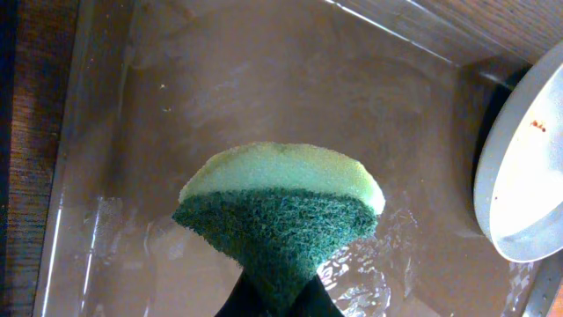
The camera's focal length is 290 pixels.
Q: How far is the surface at (432, 118) from where the picture was taken? Use a full sentence.
A: From where the picture was taken, the surface at (432, 118) is about 18.2 cm away.
Q: The surface at (490, 171) is it farther from camera than the surface at (290, 76)? (yes/no)
A: Yes.
Q: Camera-to-surface at (54, 292) range? Use a full sentence.
A: Relative to the camera, the surface at (54, 292) sits at a depth of 11.0 cm.
